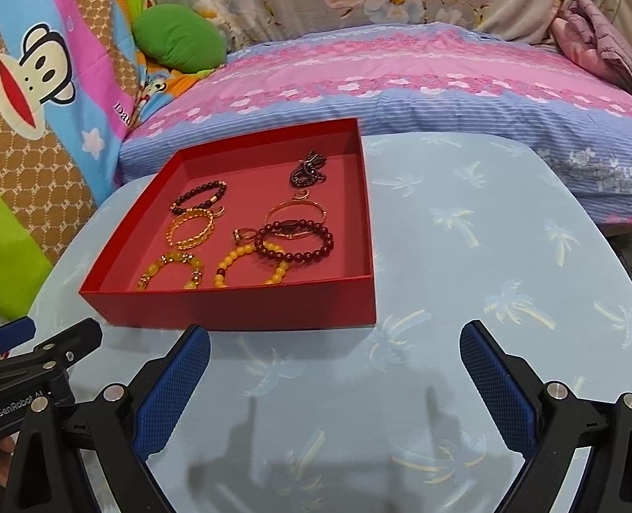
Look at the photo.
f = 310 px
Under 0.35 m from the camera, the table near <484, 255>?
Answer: yes
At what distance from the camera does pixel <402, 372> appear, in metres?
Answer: Estimated at 0.173 m.
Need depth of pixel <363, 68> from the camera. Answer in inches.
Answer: 21.8 in.
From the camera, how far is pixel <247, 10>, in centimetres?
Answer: Estimated at 86.7 cm.
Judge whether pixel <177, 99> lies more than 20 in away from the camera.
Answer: yes
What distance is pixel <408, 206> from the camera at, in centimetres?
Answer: It's about 27.4 cm away.
